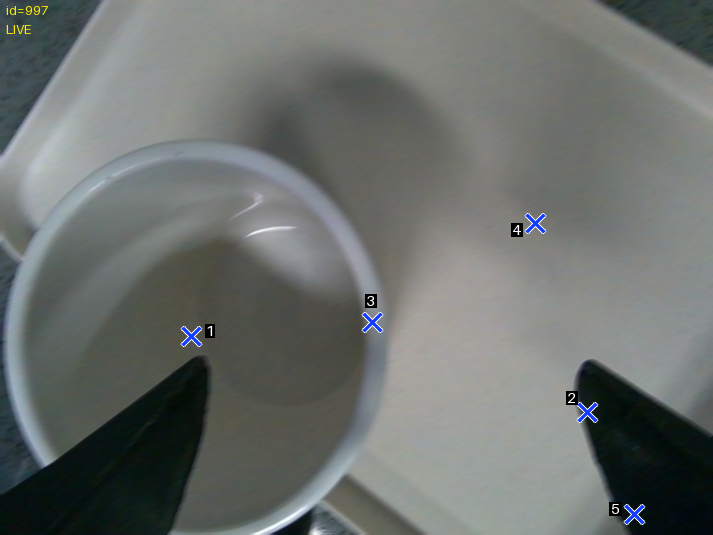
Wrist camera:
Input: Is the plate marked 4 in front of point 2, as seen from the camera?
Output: no
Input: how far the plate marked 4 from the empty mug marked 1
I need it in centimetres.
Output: 13.9
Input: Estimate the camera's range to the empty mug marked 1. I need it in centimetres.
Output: 17.2
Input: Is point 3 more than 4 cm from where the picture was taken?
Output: yes
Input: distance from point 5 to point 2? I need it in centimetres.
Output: 2.1
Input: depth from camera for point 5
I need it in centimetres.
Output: 8.2
